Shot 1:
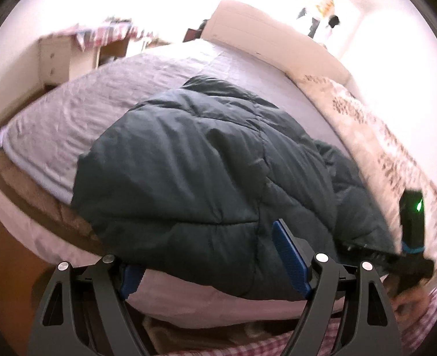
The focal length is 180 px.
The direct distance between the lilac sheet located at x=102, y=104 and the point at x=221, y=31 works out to 188.1 centimetres.
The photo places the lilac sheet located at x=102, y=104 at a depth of 24.7 centimetres.
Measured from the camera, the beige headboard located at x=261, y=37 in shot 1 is 141.9 centimetres away.
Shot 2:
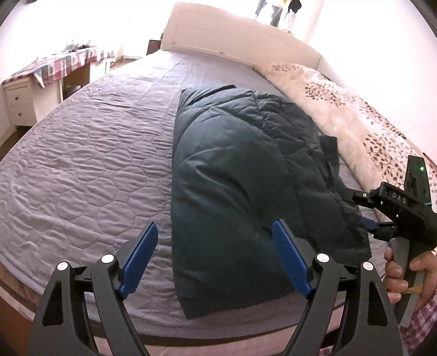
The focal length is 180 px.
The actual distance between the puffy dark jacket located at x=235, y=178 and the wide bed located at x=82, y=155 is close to 27.2 centimetres.
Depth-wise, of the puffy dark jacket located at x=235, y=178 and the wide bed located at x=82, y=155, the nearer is the puffy dark jacket.
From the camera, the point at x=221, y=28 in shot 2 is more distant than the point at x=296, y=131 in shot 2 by 115.3 centimetres.
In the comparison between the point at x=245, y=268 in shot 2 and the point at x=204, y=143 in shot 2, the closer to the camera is the point at x=245, y=268 in shot 2.
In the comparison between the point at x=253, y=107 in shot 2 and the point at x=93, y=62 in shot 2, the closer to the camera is the point at x=253, y=107 in shot 2.
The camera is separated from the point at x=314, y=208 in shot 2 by 15.0 centimetres.
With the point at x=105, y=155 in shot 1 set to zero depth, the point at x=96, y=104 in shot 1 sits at 16.0 centimetres.
